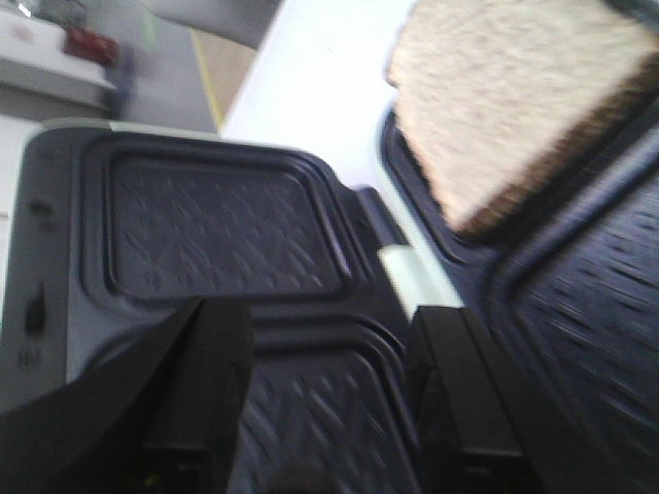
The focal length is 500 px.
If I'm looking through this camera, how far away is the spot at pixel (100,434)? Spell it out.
Sixty-five millimetres.
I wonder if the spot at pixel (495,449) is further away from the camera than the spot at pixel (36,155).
No.
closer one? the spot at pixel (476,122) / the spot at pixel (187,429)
The spot at pixel (187,429).
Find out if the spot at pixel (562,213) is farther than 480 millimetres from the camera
No.
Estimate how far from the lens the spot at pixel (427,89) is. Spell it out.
Two hundred sixty-six millimetres.
